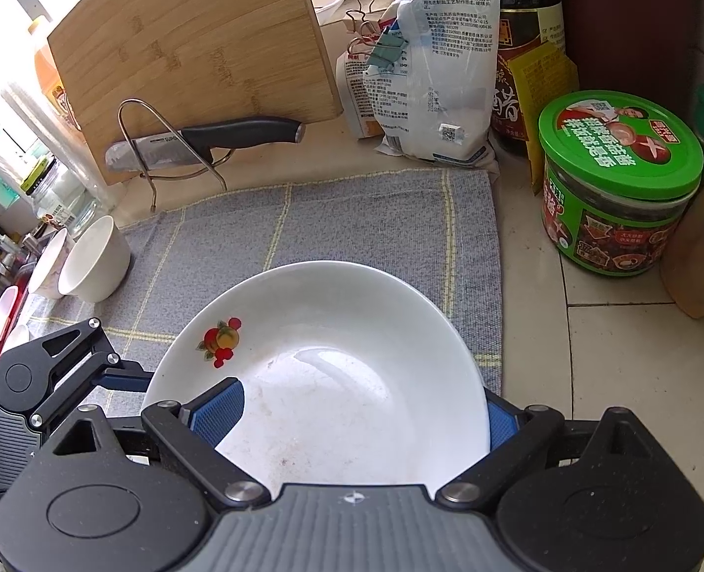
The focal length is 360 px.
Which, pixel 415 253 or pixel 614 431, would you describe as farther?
pixel 415 253

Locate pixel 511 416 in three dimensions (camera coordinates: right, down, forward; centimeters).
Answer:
(4.6, 3.7, 9.4)

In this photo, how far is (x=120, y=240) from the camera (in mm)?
350

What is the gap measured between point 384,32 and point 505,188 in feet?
0.475

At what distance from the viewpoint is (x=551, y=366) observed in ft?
0.588

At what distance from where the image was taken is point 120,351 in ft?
1.015

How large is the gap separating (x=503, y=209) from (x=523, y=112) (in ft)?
0.243

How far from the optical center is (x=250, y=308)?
0.178m

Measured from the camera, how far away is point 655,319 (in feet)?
0.542

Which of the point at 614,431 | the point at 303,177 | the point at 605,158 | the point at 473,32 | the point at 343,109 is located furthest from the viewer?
the point at 303,177

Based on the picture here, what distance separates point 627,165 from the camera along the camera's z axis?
0.443 ft

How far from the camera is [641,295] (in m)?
0.176

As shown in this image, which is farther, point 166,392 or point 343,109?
point 343,109

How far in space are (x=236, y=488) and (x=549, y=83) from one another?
258 mm

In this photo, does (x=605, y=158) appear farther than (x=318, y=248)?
No

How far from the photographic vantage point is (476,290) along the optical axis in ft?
0.707

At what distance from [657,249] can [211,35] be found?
0.376 metres

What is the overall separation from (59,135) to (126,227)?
190mm

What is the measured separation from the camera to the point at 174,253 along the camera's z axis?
0.352 meters

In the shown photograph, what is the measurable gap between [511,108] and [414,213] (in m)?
0.111

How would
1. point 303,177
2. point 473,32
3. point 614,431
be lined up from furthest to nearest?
point 303,177
point 473,32
point 614,431

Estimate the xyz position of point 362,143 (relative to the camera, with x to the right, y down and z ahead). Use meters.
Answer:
(0.010, -0.138, 0.337)

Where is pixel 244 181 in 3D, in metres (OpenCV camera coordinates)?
(-0.114, -0.111, 0.367)
